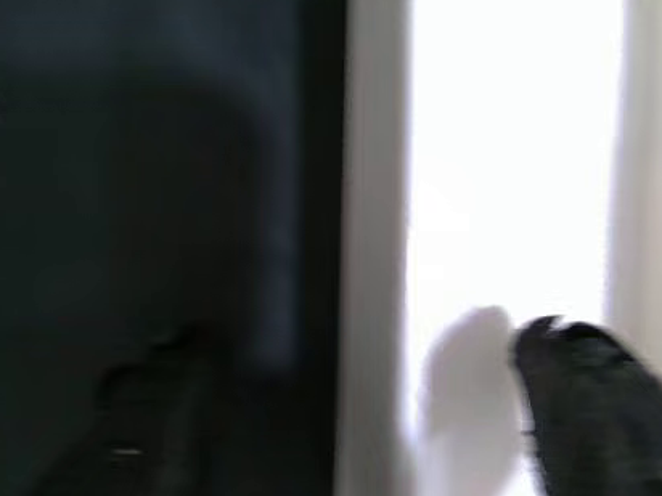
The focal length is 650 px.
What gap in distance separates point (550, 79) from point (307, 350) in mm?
67

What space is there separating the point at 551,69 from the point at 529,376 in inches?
2.55

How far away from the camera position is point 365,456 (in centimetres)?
8.8

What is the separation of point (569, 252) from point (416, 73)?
5.3 centimetres

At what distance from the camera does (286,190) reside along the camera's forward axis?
10.2 cm

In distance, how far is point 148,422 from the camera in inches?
2.90

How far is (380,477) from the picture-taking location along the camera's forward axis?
0.086 m

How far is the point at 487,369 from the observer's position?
0.333 ft

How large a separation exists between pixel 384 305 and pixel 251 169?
0.038 meters

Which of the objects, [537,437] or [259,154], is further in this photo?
[259,154]

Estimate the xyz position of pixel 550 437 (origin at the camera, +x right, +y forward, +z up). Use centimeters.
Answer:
(2.5, 7.5, -2.2)

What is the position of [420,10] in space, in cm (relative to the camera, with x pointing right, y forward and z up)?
(1.2, 9.0, 3.2)

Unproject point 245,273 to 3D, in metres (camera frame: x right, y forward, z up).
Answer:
(-0.014, 0.103, -0.004)

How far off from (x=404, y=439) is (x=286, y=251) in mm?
35

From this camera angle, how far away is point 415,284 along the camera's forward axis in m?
0.093

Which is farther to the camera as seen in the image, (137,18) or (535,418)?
(137,18)

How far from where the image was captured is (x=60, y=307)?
0.327ft

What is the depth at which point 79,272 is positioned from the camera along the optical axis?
0.334ft

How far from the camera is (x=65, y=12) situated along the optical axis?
10.3cm

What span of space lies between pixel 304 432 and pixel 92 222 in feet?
0.157
